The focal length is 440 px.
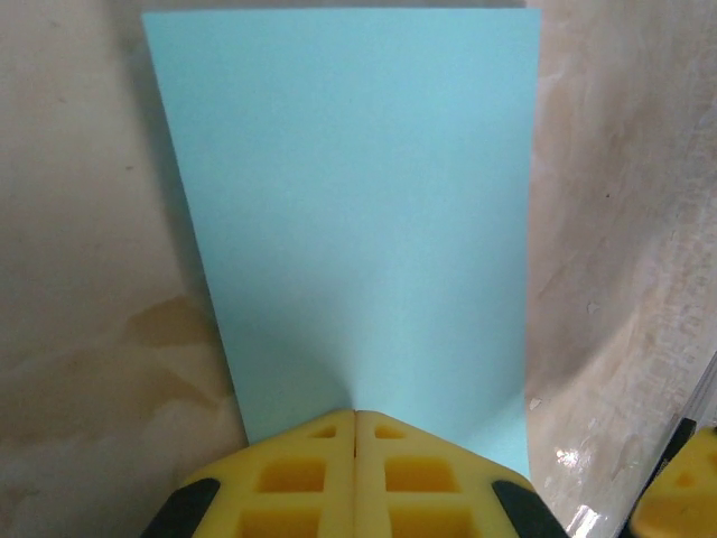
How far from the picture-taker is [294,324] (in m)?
0.079

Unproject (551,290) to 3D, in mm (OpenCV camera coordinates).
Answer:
(70, 6, 153)

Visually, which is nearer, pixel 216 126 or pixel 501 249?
pixel 216 126

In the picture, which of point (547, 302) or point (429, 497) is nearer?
point (429, 497)

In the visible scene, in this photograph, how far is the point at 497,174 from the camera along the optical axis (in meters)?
0.114

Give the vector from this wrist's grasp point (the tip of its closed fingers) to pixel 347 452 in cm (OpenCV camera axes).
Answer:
(-0.1, -0.5, -2.1)

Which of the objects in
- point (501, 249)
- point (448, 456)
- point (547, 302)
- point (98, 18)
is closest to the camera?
point (98, 18)

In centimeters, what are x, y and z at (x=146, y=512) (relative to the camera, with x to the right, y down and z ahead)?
(-3.2, 3.7, 6.7)

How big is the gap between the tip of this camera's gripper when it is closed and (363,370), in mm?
14

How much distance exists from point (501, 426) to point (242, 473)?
0.351 ft

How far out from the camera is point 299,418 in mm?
84

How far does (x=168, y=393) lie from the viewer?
6.6 centimetres

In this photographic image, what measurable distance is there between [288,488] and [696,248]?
0.349 metres

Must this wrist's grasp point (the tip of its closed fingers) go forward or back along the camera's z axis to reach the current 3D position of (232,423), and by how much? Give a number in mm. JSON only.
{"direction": "back", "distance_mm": 19}

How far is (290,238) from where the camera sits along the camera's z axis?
7.5 centimetres

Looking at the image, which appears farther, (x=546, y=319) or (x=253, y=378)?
(x=546, y=319)

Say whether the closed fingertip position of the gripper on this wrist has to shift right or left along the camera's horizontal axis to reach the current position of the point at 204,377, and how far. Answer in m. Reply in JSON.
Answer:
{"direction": "left", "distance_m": 0.024}

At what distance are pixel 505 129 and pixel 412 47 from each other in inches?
1.55

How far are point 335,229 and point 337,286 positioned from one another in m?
0.011

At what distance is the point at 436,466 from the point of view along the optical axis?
0.071 m

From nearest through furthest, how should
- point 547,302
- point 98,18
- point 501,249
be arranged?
point 98,18
point 501,249
point 547,302

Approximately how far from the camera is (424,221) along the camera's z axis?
98mm

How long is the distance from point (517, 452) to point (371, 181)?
12.7 centimetres

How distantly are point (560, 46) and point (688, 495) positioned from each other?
5.24 inches

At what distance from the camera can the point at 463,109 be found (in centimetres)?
9.9

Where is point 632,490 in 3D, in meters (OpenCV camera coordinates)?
(0.212, 0.164, 0.328)

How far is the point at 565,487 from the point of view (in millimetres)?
211
